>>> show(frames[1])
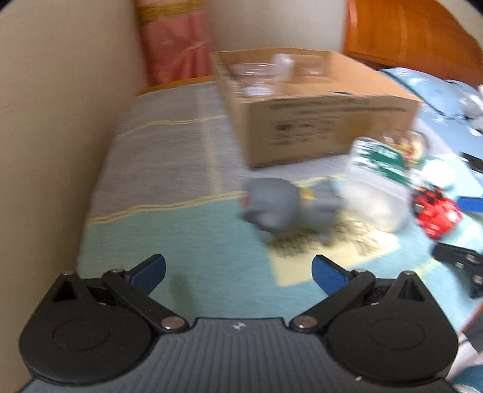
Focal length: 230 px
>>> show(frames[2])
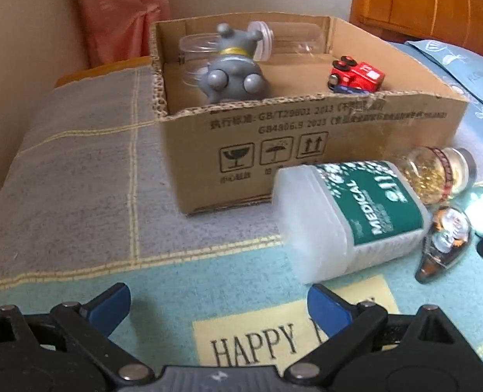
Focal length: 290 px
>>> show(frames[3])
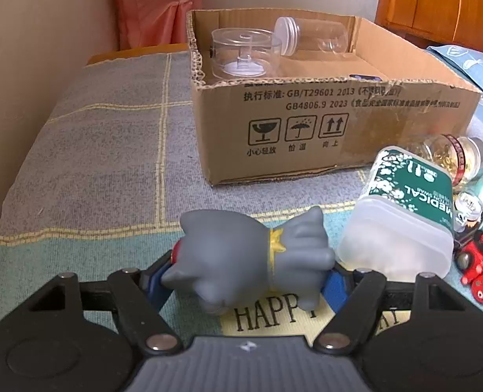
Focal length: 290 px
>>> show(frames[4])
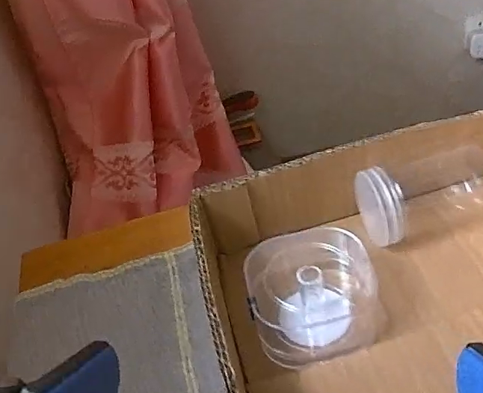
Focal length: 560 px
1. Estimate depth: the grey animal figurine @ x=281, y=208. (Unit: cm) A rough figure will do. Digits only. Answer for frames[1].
15
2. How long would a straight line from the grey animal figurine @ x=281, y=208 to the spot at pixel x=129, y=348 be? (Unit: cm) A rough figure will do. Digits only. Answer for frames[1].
13
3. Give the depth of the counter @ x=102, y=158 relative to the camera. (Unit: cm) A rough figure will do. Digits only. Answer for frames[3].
22
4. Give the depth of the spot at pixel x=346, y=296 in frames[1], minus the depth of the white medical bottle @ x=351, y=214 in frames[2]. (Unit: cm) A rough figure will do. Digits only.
-7
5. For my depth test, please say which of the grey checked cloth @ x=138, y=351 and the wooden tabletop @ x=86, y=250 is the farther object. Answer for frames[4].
wooden tabletop
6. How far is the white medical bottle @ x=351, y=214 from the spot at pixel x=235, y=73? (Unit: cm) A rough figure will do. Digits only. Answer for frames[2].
14
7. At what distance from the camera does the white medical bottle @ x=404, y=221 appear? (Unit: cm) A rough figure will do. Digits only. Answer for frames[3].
13
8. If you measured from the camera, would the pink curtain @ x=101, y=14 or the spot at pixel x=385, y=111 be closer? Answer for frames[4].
pink curtain @ x=101, y=14
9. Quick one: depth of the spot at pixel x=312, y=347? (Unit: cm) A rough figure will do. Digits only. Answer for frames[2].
14
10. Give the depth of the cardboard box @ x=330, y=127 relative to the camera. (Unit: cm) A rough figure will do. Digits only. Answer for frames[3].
18
